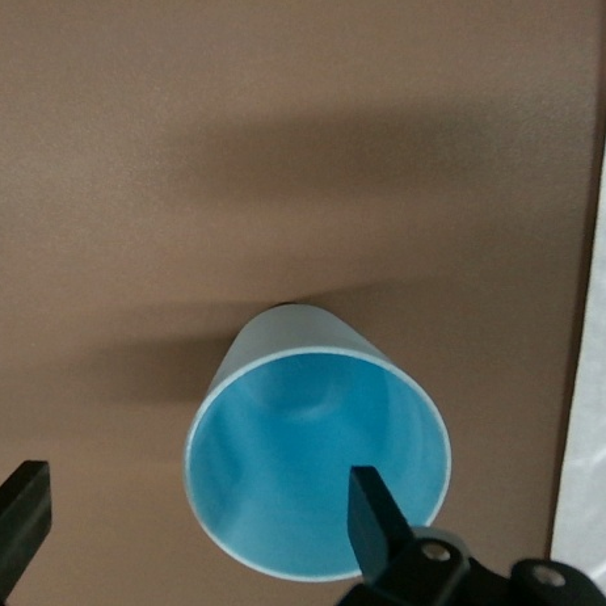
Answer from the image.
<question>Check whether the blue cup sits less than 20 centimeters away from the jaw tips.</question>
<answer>yes</answer>
